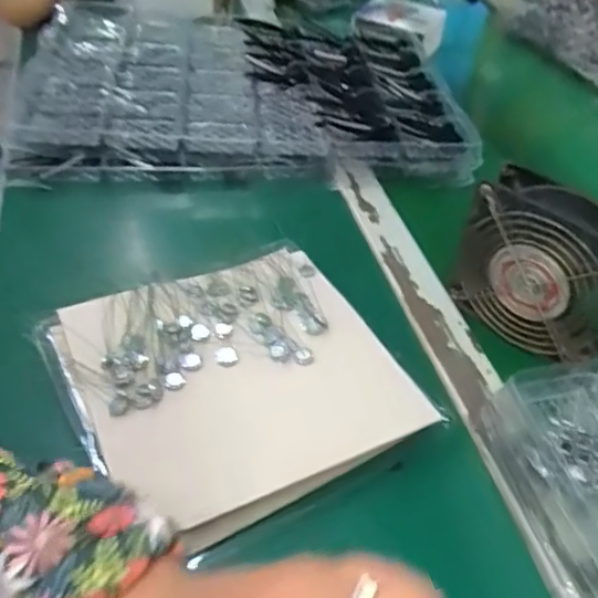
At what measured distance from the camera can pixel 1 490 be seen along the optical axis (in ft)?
0.902

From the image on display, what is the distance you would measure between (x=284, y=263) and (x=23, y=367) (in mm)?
245

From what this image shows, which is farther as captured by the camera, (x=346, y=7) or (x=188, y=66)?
(x=346, y=7)

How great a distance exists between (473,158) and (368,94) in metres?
0.141

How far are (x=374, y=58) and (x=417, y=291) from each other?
427mm

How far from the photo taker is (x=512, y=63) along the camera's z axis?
1093mm

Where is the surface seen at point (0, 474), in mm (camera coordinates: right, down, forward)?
(-134, 79, 282)

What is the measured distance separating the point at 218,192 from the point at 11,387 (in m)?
0.255

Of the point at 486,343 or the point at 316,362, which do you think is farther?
the point at 486,343

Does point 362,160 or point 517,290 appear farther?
point 362,160

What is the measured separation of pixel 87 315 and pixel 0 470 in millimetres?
161

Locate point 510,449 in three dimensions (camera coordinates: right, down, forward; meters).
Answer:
(0.131, 0.093, 0.383)

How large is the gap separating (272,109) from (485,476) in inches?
17.95

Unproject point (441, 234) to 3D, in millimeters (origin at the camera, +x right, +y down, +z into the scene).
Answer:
(167, -75, 723)

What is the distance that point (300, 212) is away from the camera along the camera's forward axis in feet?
2.057

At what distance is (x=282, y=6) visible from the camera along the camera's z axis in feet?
3.361

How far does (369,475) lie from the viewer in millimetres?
371

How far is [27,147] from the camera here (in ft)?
1.855

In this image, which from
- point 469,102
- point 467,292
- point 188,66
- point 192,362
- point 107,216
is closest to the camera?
point 192,362

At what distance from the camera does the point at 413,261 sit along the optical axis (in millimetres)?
521

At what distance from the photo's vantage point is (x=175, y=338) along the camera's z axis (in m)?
0.415

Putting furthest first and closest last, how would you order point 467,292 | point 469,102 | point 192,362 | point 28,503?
point 469,102
point 467,292
point 192,362
point 28,503

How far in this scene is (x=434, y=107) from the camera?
0.688 m
